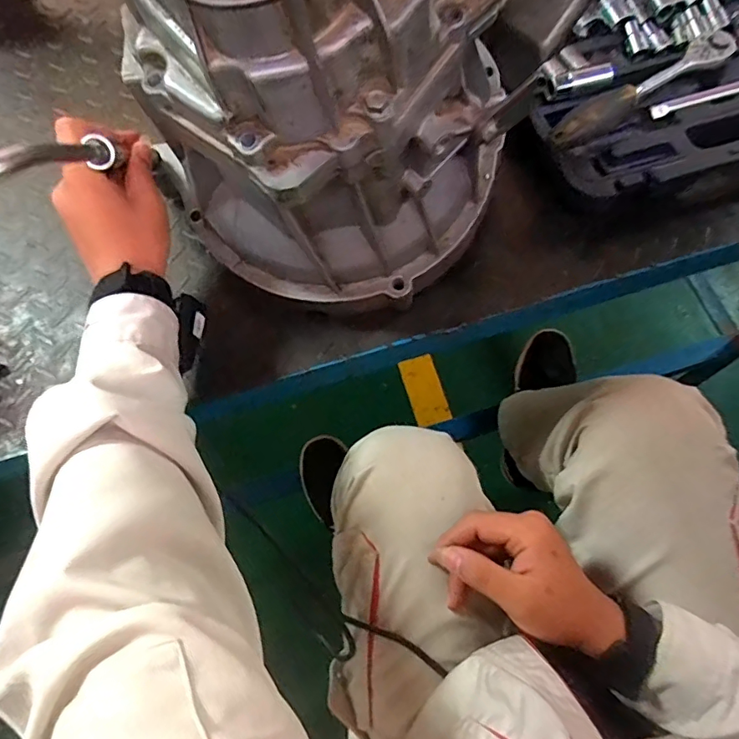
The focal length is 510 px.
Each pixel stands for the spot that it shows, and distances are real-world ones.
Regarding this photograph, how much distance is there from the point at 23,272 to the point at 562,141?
54.6 centimetres

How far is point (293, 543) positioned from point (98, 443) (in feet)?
1.887

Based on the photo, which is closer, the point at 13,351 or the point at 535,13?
the point at 535,13

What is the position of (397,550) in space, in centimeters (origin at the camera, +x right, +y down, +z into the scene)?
(2.2, 14.4, 39.8)

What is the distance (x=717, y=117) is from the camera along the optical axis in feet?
1.590

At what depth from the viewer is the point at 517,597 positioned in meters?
0.342

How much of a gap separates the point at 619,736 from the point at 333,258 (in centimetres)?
42.7

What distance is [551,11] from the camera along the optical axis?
1.153ft

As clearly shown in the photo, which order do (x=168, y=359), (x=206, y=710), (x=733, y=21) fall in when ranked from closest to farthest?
1. (x=206, y=710)
2. (x=168, y=359)
3. (x=733, y=21)

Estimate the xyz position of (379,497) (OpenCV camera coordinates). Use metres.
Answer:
(0.008, 0.105, 0.412)

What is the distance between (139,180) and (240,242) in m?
0.089

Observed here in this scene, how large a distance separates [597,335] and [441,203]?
0.845 m

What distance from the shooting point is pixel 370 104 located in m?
0.295

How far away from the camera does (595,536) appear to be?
426mm

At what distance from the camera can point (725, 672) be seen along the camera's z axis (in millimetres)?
333

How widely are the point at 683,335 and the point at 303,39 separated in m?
0.990

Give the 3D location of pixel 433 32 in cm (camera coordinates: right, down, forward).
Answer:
(3.7, -19.1, 29.9)

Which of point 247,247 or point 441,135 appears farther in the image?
point 247,247

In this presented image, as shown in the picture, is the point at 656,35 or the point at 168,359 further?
the point at 656,35

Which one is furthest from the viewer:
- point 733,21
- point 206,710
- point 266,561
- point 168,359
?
point 266,561

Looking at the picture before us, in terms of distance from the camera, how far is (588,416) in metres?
0.444

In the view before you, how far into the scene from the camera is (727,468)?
396 mm

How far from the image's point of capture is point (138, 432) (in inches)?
12.43
